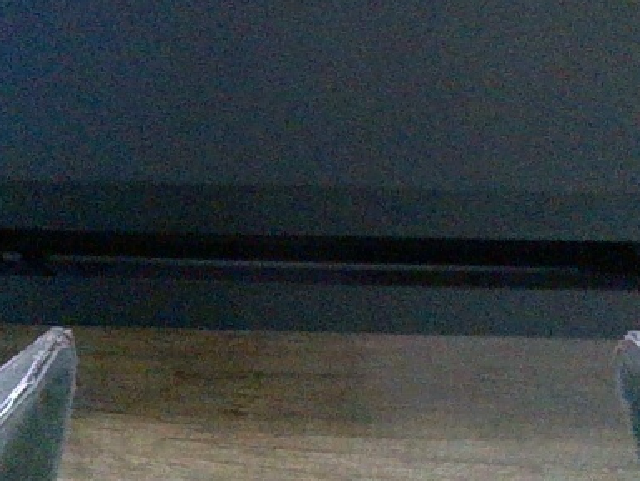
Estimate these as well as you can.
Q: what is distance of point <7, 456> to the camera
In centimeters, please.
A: 8.0cm
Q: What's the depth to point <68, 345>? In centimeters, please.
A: 9.9cm
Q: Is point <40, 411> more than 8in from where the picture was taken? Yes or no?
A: No
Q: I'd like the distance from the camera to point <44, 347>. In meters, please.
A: 0.091m
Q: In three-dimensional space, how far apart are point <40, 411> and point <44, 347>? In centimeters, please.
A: 0.9cm
